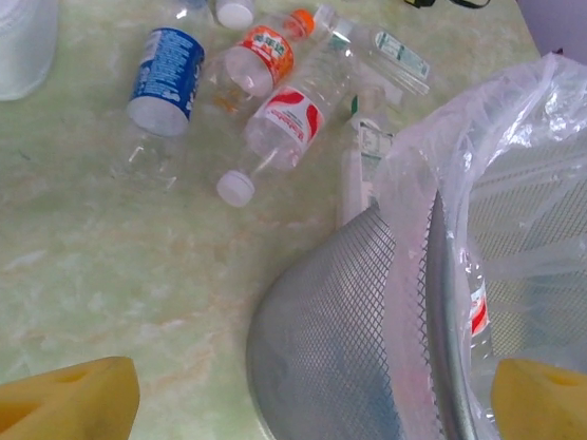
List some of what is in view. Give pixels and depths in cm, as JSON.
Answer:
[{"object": "blue-labelled bottle", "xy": [167, 77], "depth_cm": 35.5}]

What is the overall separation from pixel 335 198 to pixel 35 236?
28.4 centimetres

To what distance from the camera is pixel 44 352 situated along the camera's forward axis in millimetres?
316

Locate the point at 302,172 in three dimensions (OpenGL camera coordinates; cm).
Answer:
(1.0, 5.2, -45.3)

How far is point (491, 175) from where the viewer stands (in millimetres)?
280

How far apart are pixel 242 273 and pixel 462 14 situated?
575 mm

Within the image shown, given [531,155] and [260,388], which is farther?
[260,388]

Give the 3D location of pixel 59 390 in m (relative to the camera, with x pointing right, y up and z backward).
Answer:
(-0.041, -0.030, -0.074)

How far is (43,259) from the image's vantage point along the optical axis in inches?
13.16

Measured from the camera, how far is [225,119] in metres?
0.435

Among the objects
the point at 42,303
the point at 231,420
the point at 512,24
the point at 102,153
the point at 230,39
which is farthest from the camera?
the point at 512,24

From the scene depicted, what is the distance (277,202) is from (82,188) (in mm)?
178

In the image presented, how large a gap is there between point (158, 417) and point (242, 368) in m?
0.076

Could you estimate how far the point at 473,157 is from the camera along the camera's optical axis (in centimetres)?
14.0

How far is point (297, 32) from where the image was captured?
43.9 centimetres

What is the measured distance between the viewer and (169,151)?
0.401 metres

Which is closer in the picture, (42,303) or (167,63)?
(42,303)

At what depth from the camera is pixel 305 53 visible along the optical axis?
0.463 meters
